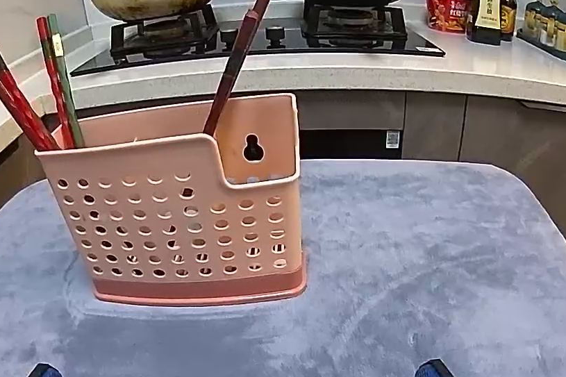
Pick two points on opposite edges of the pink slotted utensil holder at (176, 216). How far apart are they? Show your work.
Real size ≈ 15.8 cm
Edge pixels: (163, 106), (184, 304)
Size in pixels = √((184 − 163)² + (304 − 106)²) = 199 px
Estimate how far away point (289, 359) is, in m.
0.293
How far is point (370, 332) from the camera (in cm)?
30.1
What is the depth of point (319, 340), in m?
0.301
